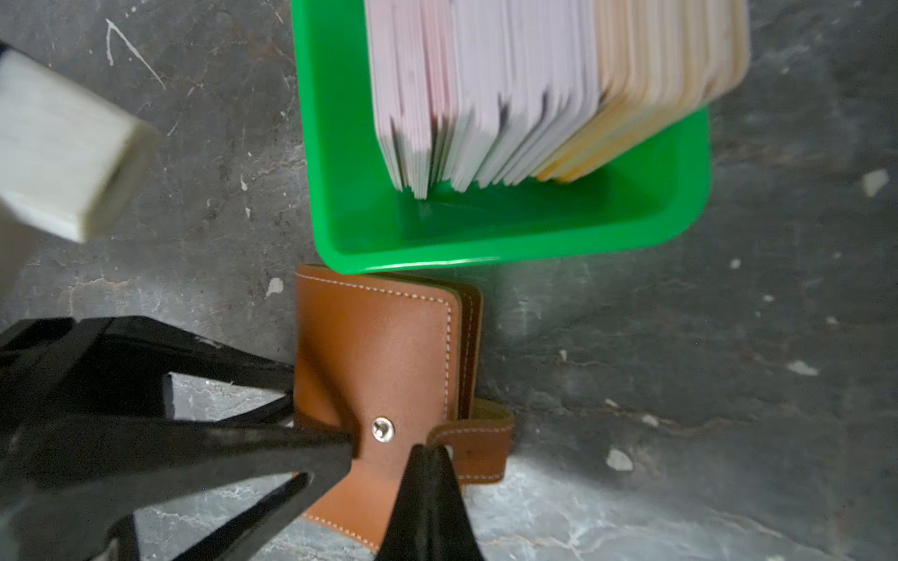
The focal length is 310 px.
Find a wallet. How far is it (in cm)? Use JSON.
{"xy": [388, 345], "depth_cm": 10.9}
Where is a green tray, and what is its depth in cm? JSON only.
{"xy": [653, 172], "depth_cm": 7.0}
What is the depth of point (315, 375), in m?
0.125
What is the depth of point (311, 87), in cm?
9.1
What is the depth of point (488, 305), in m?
0.119
